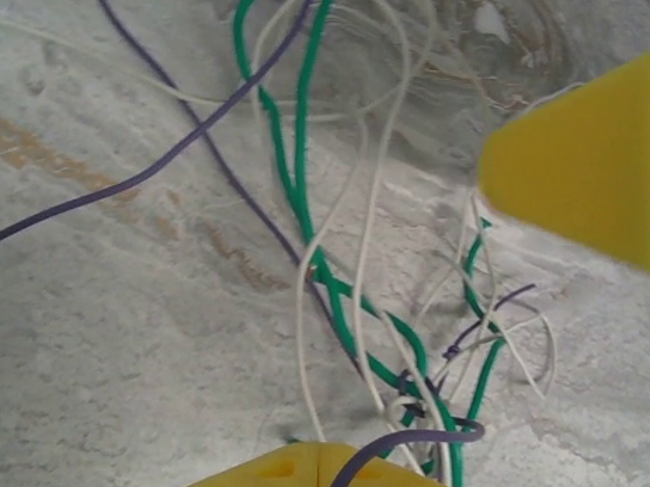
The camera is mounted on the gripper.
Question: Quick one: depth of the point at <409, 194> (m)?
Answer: 0.211 m

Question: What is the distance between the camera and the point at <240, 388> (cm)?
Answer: 16.3 cm

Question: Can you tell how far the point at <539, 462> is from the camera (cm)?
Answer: 22.9 cm

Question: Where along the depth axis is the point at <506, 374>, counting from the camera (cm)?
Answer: 22.6 cm

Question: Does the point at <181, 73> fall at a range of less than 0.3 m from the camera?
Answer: yep

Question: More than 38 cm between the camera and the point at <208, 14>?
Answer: nope

